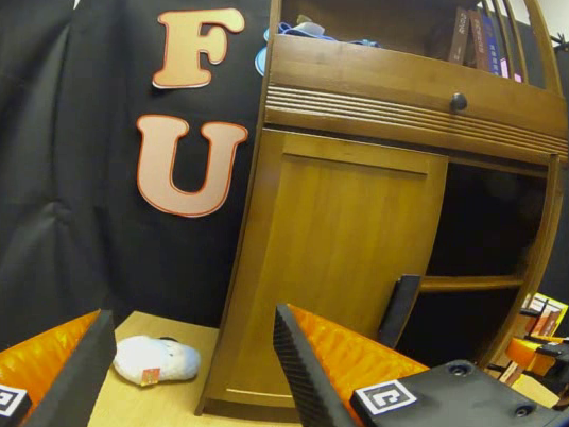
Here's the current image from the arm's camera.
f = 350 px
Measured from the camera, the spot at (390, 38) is 824 mm away.
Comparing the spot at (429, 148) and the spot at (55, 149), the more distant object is the spot at (55, 149).
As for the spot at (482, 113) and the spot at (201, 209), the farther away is the spot at (201, 209).
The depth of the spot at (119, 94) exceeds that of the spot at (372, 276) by 428 mm.
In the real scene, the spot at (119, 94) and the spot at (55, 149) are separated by 293 mm, point to point.
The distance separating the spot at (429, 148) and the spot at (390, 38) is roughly 575 mm.
